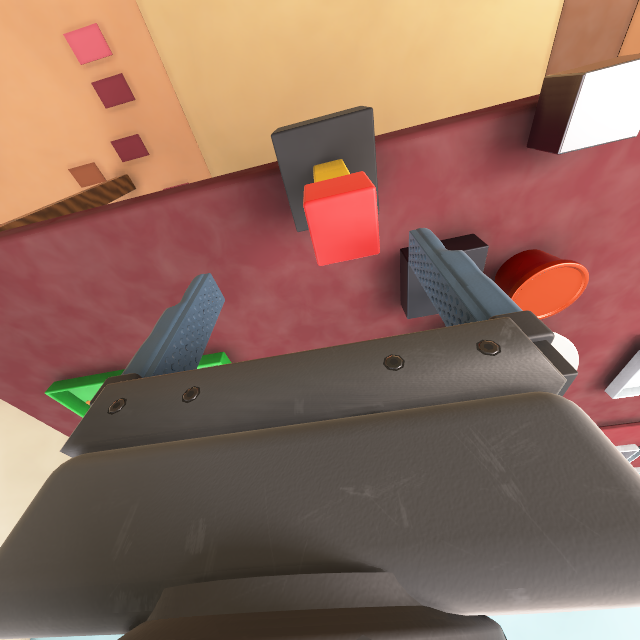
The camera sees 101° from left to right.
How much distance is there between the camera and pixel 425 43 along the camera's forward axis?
0.740 meters

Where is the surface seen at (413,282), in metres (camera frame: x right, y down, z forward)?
(0.127, -0.051, 0.355)

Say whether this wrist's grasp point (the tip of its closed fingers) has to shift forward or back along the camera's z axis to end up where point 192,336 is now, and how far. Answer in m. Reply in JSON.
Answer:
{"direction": "back", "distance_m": 0.028}

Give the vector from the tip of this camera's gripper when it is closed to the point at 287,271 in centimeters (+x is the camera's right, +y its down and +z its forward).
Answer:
(-4.2, -4.1, 23.3)

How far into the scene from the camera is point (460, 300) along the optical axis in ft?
0.297

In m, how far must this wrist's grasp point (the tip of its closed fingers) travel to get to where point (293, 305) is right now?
0.276

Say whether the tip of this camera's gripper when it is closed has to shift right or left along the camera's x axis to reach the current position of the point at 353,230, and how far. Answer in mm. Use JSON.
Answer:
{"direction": "right", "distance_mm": 25}

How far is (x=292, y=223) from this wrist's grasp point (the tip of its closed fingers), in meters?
0.212

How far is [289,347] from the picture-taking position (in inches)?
19.11

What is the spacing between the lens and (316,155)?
0.783ft

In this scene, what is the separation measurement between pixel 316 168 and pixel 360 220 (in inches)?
4.54

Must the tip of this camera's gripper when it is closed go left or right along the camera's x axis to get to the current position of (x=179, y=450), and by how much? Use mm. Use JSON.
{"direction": "left", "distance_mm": 23}

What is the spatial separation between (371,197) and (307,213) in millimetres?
36

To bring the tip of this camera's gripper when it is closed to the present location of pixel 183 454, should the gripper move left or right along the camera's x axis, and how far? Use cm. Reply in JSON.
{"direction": "left", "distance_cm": 2.2}

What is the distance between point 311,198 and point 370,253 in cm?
4.8

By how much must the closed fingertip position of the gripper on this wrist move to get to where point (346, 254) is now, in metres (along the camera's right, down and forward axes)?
(0.022, -0.011, 0.012)

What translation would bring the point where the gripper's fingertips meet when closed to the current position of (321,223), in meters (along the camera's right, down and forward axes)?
(0.007, -0.025, -0.001)

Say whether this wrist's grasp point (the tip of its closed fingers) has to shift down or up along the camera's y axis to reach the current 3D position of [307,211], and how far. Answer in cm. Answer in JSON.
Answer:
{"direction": "up", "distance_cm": 3.0}

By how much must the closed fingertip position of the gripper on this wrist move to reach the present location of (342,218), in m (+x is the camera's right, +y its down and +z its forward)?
(0.019, -0.027, -0.002)

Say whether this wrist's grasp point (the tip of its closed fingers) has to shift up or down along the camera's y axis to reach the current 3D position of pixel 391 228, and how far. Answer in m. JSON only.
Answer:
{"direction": "up", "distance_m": 0.091}
